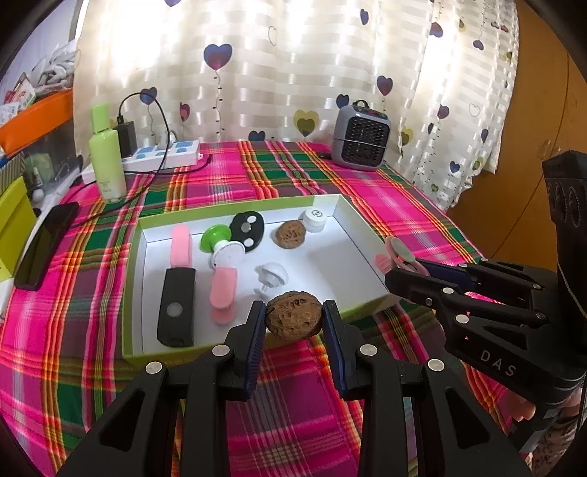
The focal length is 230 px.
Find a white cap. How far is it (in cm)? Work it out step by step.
Location: (312, 217)
Edges: (314, 208), (314, 232)
Span in the image = 232 - 208 = 24 px
Physical span ≈ 2.9 cm
Distance = focal length · physical span / span in the image = 230 · 2.9 / 24 = 27.8 cm
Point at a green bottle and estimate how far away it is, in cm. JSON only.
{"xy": [113, 171], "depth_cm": 23.1}
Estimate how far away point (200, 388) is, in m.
0.056
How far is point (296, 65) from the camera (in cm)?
40.7
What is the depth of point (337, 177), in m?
0.394
